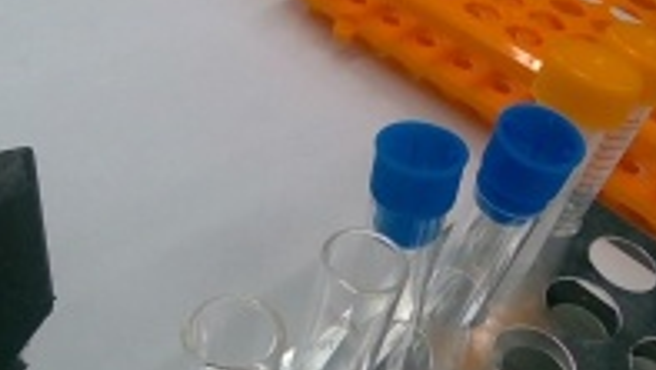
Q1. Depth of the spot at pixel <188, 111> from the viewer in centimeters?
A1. Somewhere near 31.4 cm.

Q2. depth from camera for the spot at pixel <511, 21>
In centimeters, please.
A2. Maybe 32.3 cm.

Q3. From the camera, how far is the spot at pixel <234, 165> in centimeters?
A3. The spot at pixel <234, 165> sits about 29.7 cm away.

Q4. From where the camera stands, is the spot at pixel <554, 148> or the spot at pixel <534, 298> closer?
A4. I'd say the spot at pixel <554, 148>.

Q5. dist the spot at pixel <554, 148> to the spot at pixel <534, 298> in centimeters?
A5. Roughly 5.8 cm in a straight line.

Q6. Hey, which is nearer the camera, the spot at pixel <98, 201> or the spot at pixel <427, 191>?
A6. It's the spot at pixel <427, 191>.

